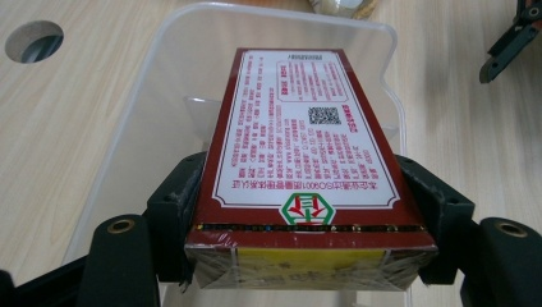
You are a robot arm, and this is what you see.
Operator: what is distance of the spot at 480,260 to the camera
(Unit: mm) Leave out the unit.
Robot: 60
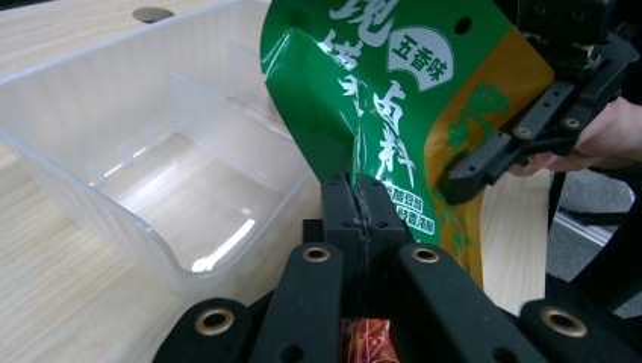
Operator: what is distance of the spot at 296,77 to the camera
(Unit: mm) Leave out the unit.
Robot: 128
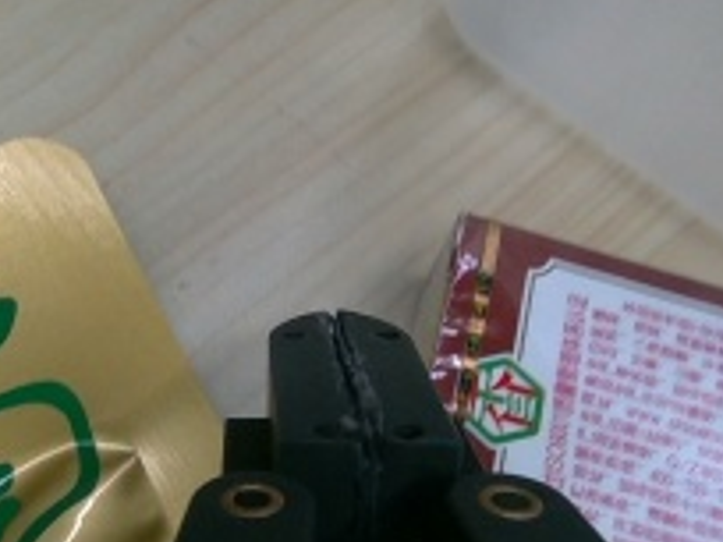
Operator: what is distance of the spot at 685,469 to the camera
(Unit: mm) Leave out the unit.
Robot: 109
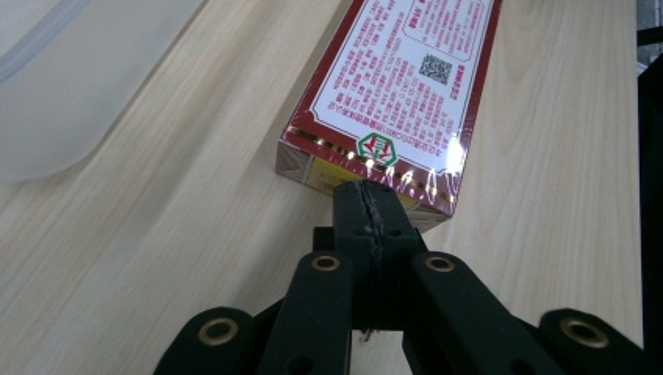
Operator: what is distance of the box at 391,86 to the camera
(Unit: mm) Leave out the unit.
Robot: 120
